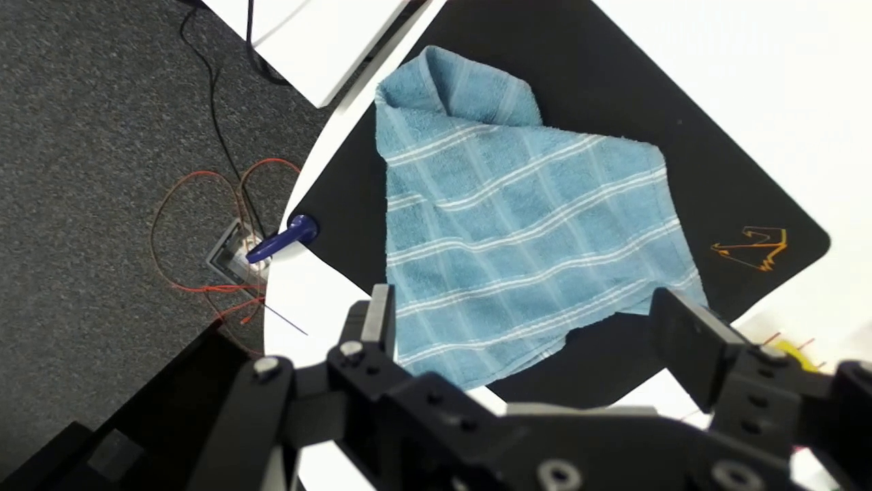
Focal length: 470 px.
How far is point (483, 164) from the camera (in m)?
0.443
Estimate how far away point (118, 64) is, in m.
1.280
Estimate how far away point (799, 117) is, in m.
0.410
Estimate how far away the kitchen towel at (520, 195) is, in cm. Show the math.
Actual size ≈ 27.9 cm
Edges: (387, 236), (660, 153)
Size in the image = √((660 − 387)² + (236 − 153)²) = 285 px
Depth = focal length × actual size ÷ size in the image = 470 × 27.9 ÷ 285 = 46.0 cm
